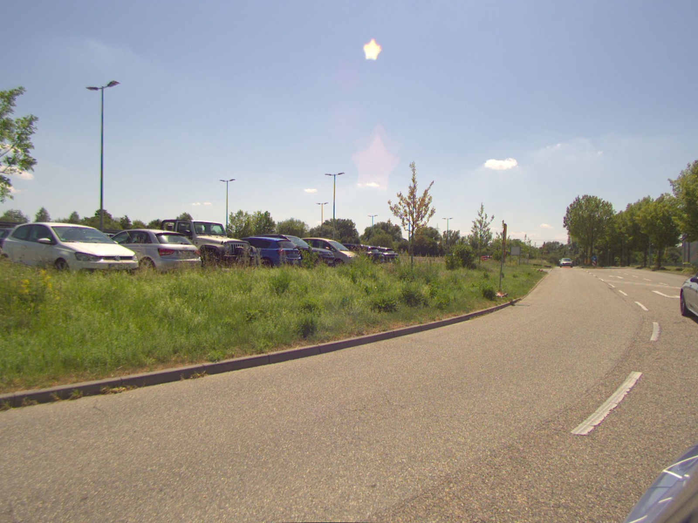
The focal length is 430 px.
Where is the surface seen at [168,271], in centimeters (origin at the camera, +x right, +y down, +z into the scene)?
(-424, 22, 998)

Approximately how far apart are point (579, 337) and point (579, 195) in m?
69.6

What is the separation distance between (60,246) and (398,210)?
1233 cm

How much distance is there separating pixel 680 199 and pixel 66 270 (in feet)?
147

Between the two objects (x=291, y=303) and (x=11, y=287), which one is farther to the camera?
(x=291, y=303)

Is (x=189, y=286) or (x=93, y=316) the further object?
(x=189, y=286)

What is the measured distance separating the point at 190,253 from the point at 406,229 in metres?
8.94

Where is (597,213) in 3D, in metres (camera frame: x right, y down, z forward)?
(38.62, -7.22, 69.29)

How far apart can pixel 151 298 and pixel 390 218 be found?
474 inches

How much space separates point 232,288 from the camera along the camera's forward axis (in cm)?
934

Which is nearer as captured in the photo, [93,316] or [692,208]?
[93,316]

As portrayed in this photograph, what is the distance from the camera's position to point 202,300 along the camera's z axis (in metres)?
8.09

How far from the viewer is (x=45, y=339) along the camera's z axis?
5473 millimetres

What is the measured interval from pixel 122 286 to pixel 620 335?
9485 mm

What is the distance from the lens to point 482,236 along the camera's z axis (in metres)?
31.1

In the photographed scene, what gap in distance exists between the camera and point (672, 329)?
9.57 metres

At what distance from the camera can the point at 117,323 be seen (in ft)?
21.0

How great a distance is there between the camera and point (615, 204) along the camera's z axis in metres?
66.6

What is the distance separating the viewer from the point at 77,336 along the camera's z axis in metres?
5.78

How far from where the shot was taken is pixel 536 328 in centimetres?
962

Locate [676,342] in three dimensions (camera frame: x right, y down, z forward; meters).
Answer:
(5.90, 1.41, 8.11)

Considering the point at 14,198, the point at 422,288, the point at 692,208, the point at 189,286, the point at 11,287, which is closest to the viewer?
the point at 11,287

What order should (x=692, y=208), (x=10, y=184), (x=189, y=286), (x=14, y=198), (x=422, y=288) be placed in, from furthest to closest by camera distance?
(x=692, y=208) → (x=422, y=288) → (x=189, y=286) → (x=14, y=198) → (x=10, y=184)
